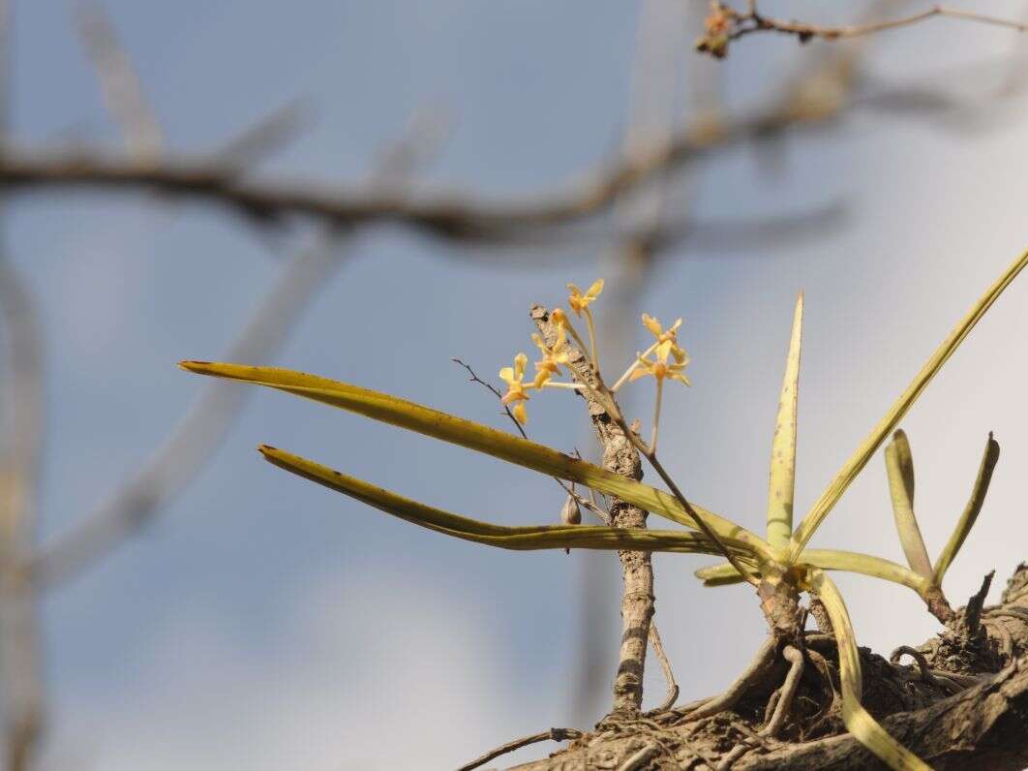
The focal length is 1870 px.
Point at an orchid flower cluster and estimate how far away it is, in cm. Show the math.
Position in the image: (559, 357)
Edges: (500, 369), (684, 351)
Span in the image = √((684 − 500)² + (369 − 351)²) = 185 px
Real span ≈ 4.9 cm
Depth = focal length × real span / span in the image = 1870 × 4.9 / 185 = 49.5 cm
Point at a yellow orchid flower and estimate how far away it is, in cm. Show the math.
Position in the image: (516, 386)
Edges: (516, 354), (517, 421)
Span in the image = √((517 − 516)² + (421 − 354)²) = 67 px
Real span ≈ 1.8 cm
Depth = focal length × real span / span in the image = 1870 × 1.8 / 67 = 50.2 cm
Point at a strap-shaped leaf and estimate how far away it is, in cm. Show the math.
Position in the image: (477, 440)
Edges: (185, 360), (771, 551)
Span in the image = √((771 − 185)² + (551 − 360)²) = 616 px
Real span ≈ 15.6 cm
Depth = focal length × real span / span in the image = 1870 × 15.6 / 616 = 47.4 cm
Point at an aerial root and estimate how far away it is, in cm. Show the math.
Position in the image: (740, 683)
Edges: (683, 723), (779, 643)
Span in the image = √((779 − 683)² + (723 − 643)²) = 125 px
Real span ≈ 3.1 cm
Depth = focal length × real span / span in the image = 1870 × 3.1 / 125 = 46.4 cm
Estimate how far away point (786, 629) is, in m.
0.475
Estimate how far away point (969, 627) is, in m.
0.520
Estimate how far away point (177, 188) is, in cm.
30.4
